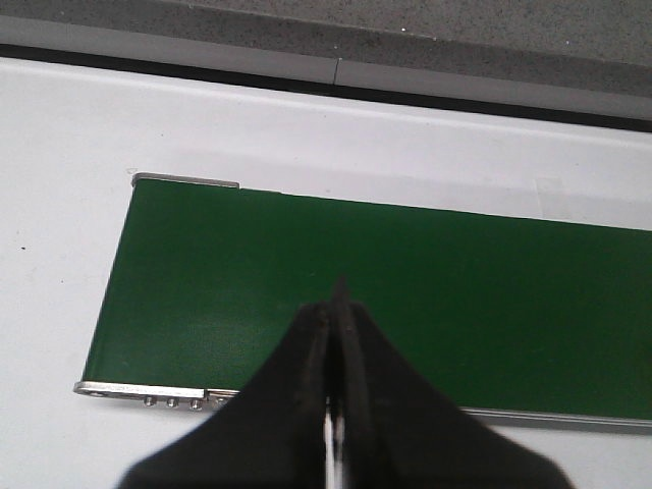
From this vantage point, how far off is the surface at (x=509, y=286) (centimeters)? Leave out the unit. 37.6
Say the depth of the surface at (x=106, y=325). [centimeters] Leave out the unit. 33.0
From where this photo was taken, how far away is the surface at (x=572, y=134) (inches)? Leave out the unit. 21.5
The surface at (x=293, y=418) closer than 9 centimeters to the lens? Yes.
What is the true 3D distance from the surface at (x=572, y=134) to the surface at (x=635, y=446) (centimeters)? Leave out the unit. 31.1
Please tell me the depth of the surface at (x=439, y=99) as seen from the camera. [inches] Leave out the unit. 21.6
